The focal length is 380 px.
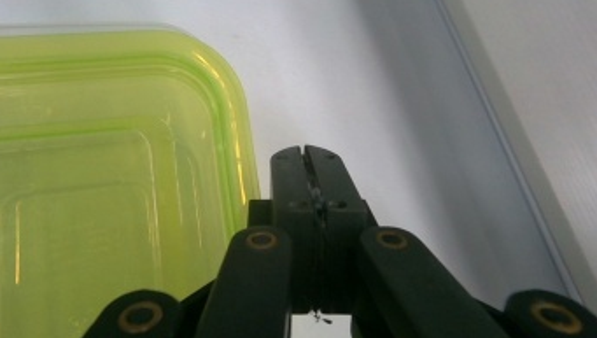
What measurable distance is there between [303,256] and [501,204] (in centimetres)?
12.7

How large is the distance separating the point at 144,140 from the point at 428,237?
0.385ft

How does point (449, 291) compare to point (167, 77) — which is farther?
point (167, 77)

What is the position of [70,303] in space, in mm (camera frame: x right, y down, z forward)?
(-66, 39, 106)

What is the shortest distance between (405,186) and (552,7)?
11.3 cm

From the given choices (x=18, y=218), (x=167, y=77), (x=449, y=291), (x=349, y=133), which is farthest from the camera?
(x=349, y=133)

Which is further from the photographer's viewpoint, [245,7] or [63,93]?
[245,7]

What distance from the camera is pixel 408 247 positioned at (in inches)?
2.81

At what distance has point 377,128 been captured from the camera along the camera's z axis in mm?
165

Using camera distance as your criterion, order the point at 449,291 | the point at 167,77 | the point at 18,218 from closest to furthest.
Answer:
the point at 449,291 < the point at 18,218 < the point at 167,77

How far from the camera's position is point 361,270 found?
0.07m

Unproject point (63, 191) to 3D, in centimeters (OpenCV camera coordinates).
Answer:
(-7.4, 0.7, 11.5)

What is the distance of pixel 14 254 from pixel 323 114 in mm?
118

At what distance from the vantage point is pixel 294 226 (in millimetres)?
79

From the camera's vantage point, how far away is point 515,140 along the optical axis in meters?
0.17

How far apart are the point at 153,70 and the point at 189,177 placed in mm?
44

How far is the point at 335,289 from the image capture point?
3.15 inches

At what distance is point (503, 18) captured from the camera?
176mm

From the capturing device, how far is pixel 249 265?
0.212 ft

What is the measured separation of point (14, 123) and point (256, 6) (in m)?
0.10

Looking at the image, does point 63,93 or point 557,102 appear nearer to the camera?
point 63,93

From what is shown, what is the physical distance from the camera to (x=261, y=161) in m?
0.14

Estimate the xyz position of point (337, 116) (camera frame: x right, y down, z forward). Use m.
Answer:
(0.016, -0.022, 0.162)
